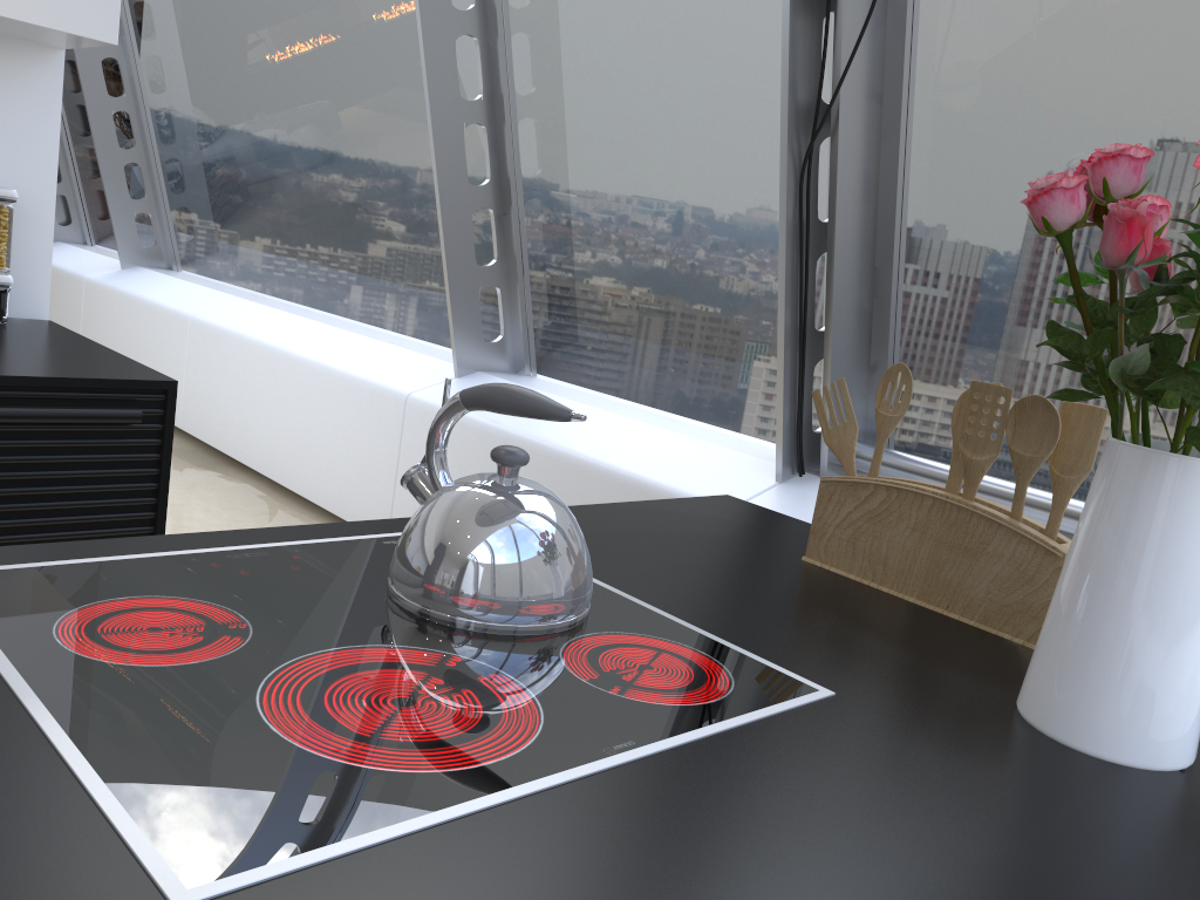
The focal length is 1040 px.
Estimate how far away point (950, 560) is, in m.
1.339
